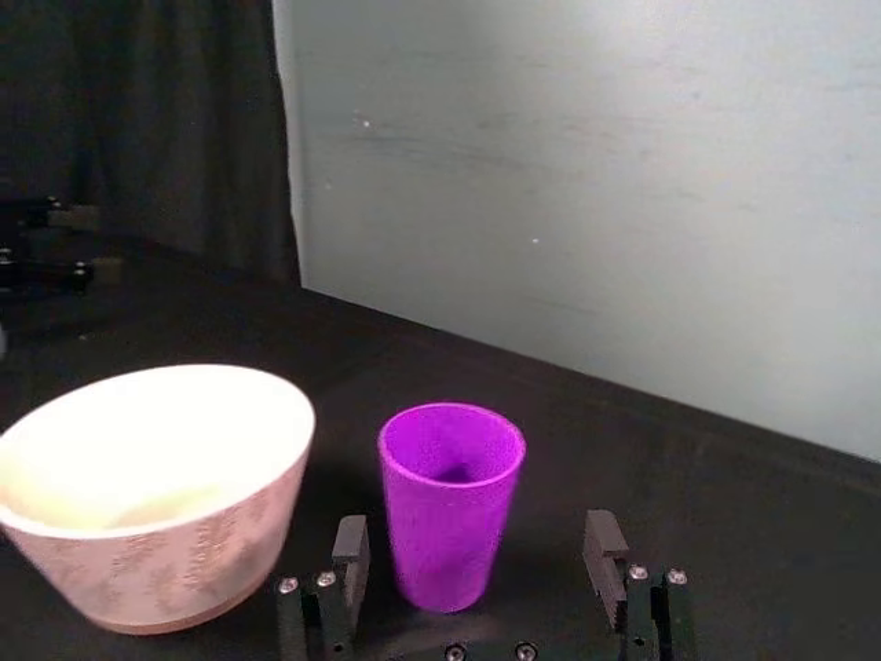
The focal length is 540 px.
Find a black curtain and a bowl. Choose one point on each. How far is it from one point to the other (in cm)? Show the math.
Black curtain: pixel (139, 124), depth ≈ 83.8 cm
Bowl: pixel (153, 482), depth ≈ 29.3 cm
Offset in the image plane ≈ 51.1 cm
Depth offset = 83.8 − 29.3 = 54.5 cm
Total distance = √(offset in the image plane² + depth offset²) = √(51.1² + 54.5²) = 74.7 cm
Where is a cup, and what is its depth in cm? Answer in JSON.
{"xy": [450, 503], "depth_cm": 22.0}
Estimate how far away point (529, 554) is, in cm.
29.2
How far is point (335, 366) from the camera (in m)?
0.478
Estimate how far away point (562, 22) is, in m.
0.686
